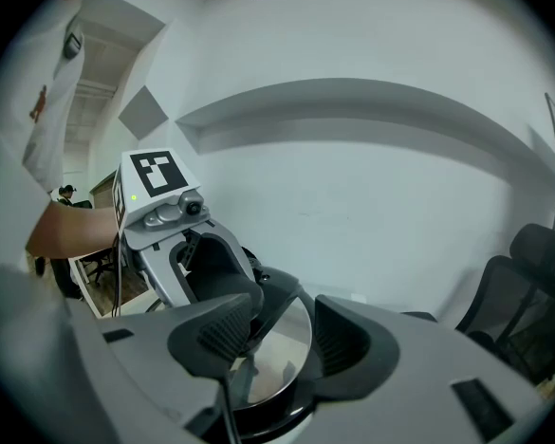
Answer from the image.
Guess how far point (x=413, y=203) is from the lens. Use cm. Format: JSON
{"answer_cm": 40.7}

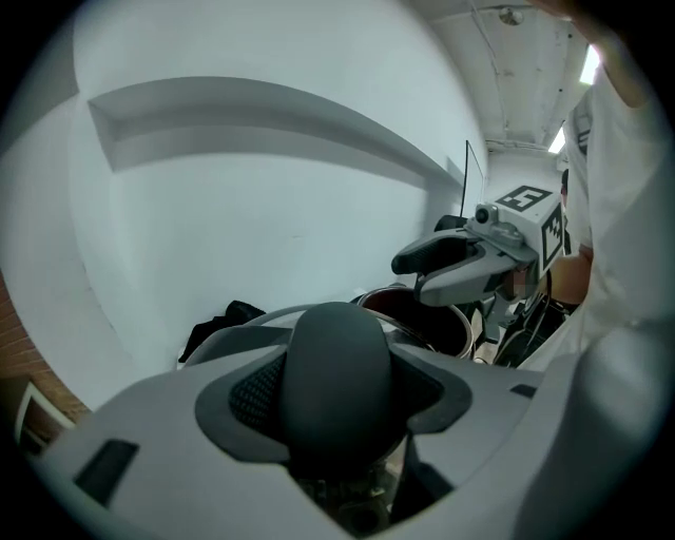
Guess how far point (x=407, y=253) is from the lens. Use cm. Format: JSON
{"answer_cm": 17.2}

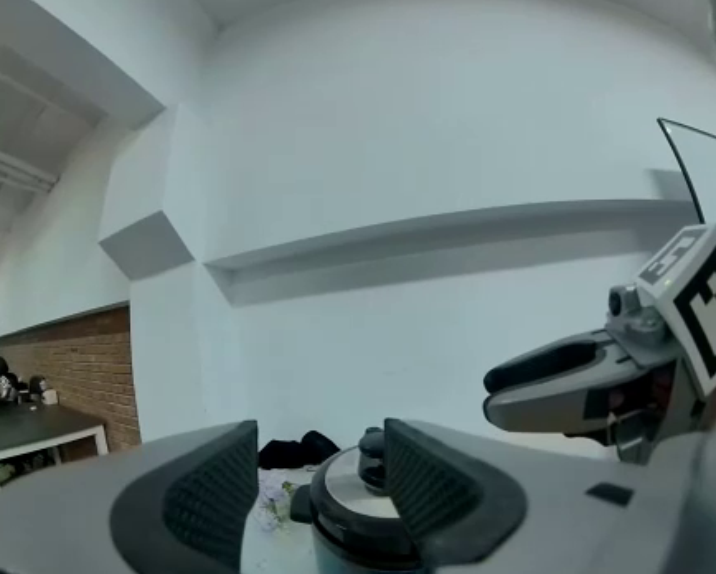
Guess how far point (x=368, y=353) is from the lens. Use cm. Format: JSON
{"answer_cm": 78.9}

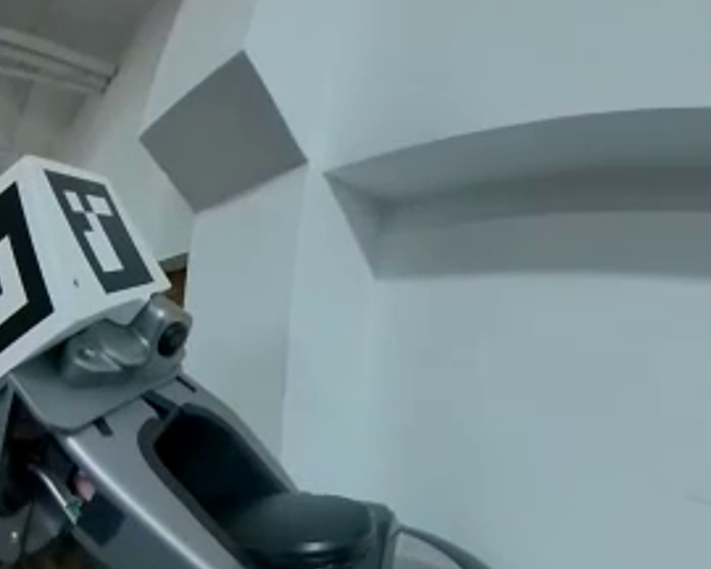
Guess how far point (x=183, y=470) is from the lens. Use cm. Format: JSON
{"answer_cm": 18.1}

